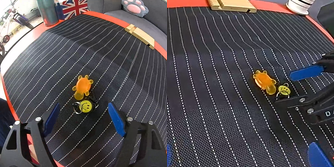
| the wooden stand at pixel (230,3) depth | 0.432m |
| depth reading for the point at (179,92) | 0.216m |
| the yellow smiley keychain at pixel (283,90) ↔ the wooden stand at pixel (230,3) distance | 0.304m |
